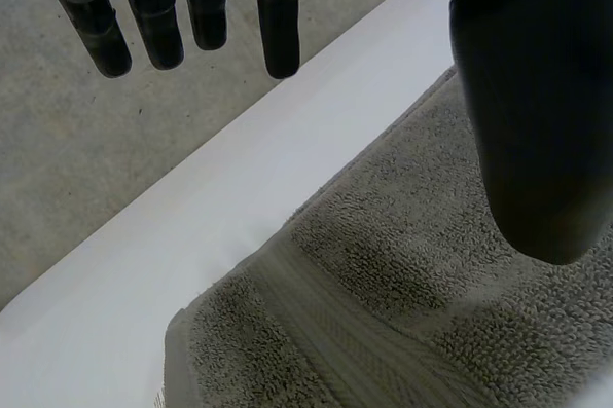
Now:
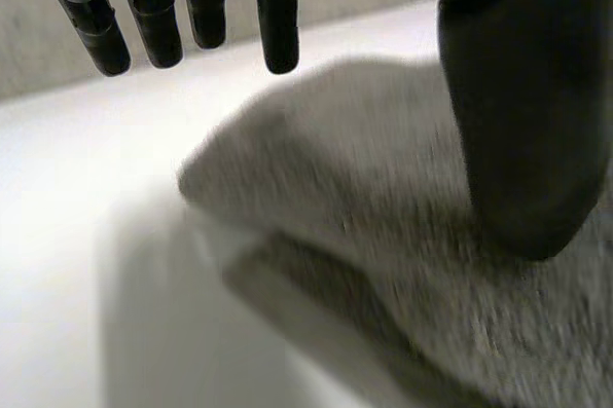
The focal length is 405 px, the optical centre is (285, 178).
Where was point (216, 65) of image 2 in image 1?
[319, 74]
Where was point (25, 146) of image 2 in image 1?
[211, 206]
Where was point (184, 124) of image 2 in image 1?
[346, 128]
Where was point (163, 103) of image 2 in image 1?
[303, 122]
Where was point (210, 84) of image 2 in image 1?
[332, 89]
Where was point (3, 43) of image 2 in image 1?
[136, 133]
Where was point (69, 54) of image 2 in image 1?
[188, 121]
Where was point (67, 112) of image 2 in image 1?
[219, 167]
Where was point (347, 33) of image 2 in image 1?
out of view
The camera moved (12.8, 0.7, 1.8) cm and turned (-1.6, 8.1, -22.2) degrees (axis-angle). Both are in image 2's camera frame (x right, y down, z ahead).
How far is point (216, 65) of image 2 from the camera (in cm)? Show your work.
Match in image 1: (319, 74)
Lens distortion: small
Without the rotation = (319, 74) rotated by (1.6, -8.1, 22.2) degrees = (302, 73)
Parallax in x = 302 - 216 = 86 px
Pixels from centre = 302 - 285 = 17 px
Depth = (focal length * move right - pixels from centre * move ahead) / parallax = (405 * 12.8 - 17 * 1.8) / 86 = (5184 - 30.6) / 86 = 5153.4 / 86 = 59.9 cm
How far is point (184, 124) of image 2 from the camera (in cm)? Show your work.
Match in image 1: (346, 128)
Lens distortion: small
Without the rotation = (346, 128) rotated by (1.6, -8.1, 22.2) degrees = (306, 133)
Parallax in x = 306 - 184 = 122 px
Pixels from centre = 306 - 285 = 21 px
Depth = (focal length * move right - pixels from centre * move ahead) / parallax = (405 * 12.8 - 21 * 1.8) / 122 = (5184 - 37.8) / 122 = 5146.2 / 122 = 42.2 cm
